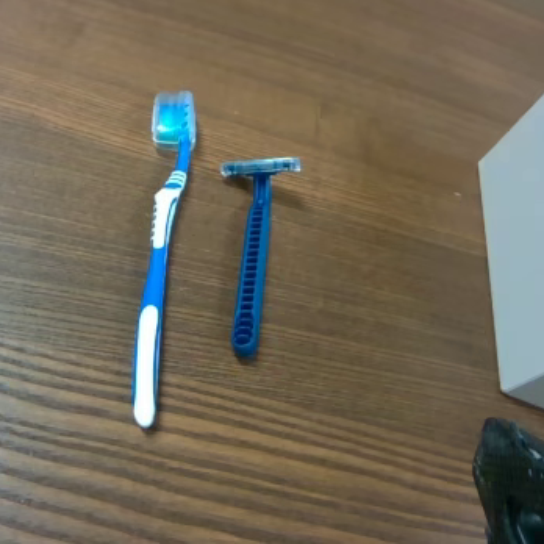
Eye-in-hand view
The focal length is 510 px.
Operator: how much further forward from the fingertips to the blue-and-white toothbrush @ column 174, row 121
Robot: That'd be 21.7 cm.
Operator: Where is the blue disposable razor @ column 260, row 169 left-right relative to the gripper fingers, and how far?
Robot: That's 1.3 cm right.
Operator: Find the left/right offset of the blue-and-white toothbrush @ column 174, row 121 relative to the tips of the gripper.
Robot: 3.4 cm left.
